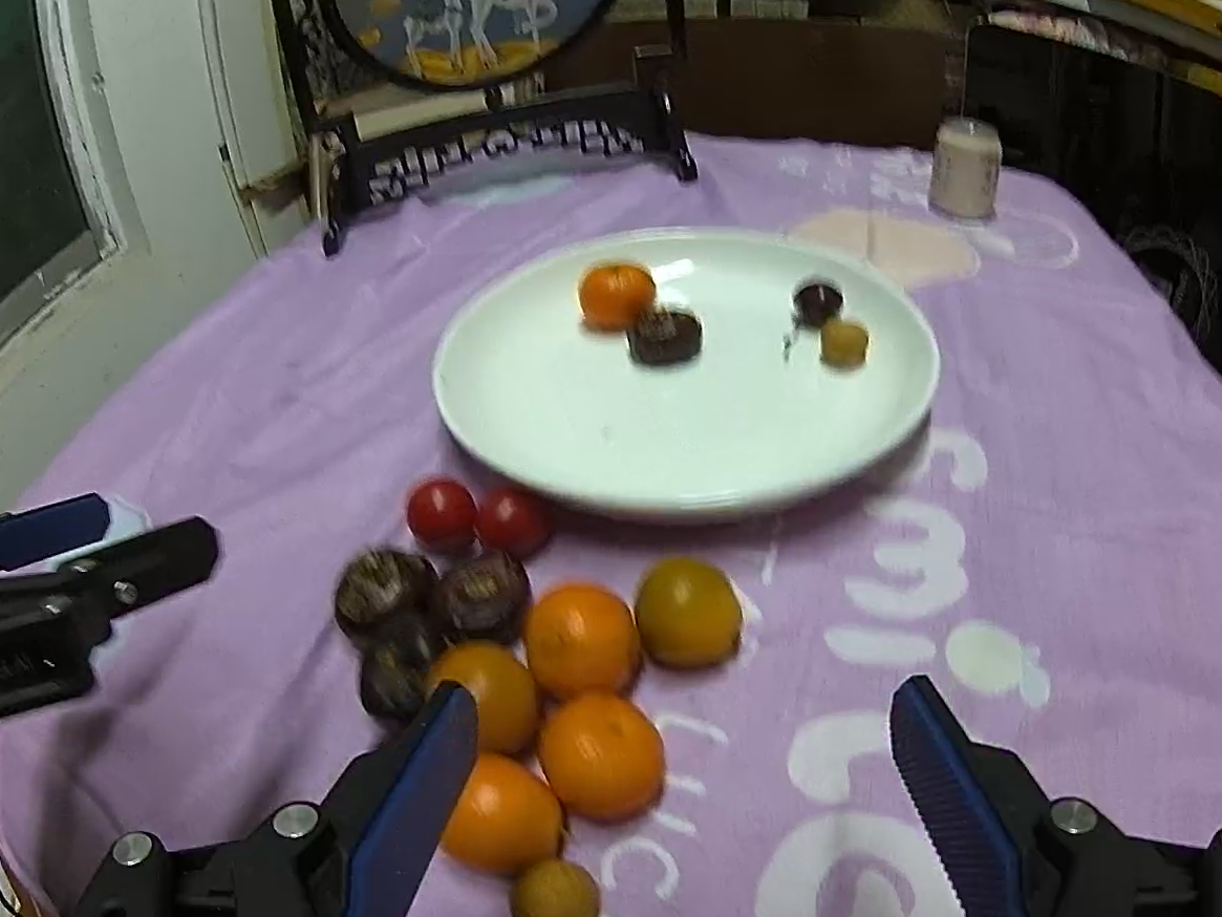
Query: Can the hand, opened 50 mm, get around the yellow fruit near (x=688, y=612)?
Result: Yes.
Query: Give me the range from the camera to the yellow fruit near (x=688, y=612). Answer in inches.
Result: 8.2 in.
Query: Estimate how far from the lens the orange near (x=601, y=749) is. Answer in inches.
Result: 6.9 in.
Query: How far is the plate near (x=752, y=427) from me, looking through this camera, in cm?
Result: 30.4 cm.
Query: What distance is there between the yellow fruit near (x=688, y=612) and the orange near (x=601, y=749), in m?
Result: 0.055 m.
